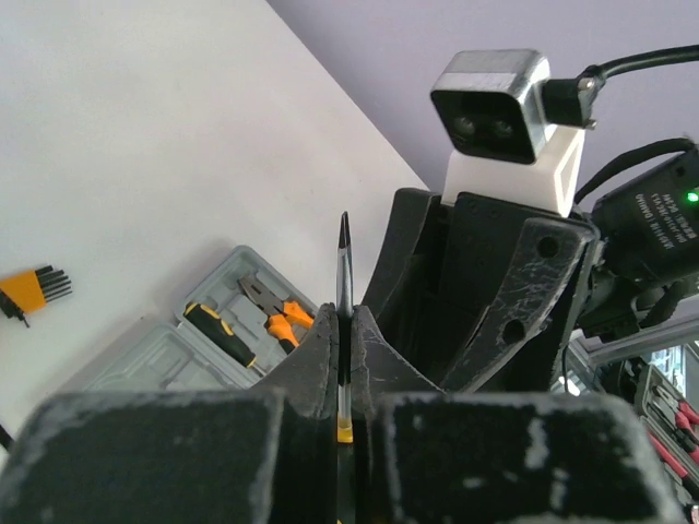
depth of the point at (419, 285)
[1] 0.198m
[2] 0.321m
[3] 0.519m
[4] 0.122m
[1] 0.198m
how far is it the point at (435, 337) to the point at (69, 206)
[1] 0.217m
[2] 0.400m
[2] 0.400m
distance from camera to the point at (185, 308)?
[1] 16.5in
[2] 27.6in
[1] 16.5in
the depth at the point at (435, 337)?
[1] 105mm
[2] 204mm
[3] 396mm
[2] 204mm
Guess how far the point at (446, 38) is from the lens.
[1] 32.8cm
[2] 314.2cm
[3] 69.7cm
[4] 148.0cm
[3] 69.7cm
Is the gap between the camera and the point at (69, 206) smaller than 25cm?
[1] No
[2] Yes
[1] No
